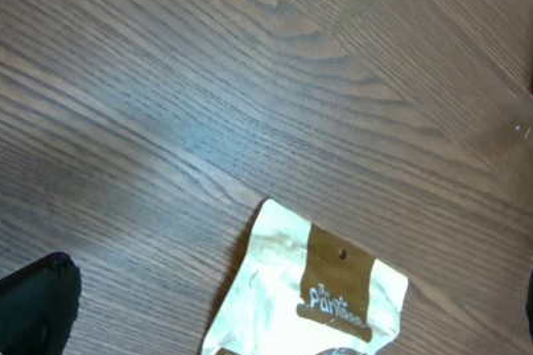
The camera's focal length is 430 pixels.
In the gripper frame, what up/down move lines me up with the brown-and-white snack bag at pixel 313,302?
Down by 169 millimetres.
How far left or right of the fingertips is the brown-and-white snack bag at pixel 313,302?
Right by 11 millimetres.
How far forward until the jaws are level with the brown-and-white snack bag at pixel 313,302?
Approximately 143 millimetres.
